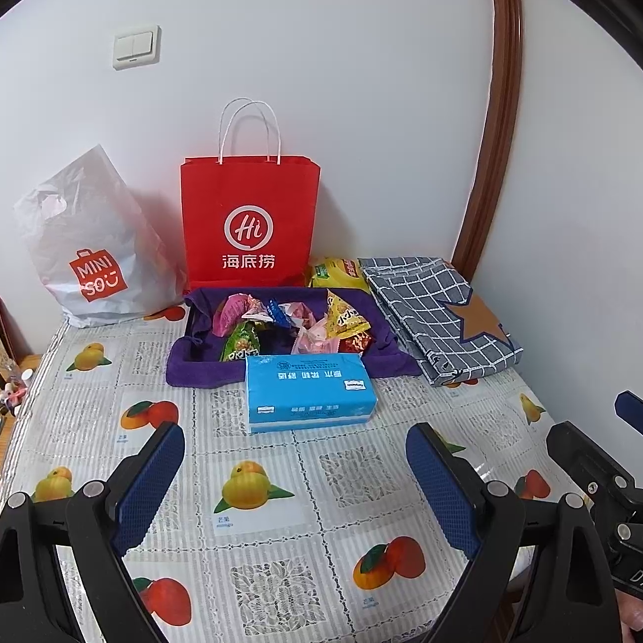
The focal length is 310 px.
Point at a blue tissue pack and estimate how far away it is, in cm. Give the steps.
Position in the image: (296, 390)
Opposite edges: (246, 394), (372, 388)
Size in the image = √((372 - 246)² + (394 - 388)²) = 126 px
Physical size ≈ 15.3 cm
Depth = focal length · physical size / size in the image = 310 · 15.3 / 126 = 37.6 cm
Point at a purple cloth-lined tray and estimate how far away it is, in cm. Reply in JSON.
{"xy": [194, 359], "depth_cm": 43.6}
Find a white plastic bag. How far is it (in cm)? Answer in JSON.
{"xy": [95, 249], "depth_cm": 39.9}
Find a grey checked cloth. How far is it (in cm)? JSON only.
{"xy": [409, 287], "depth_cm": 63.5}
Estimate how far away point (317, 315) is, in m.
0.565
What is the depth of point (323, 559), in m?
0.253
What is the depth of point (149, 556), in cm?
22.9
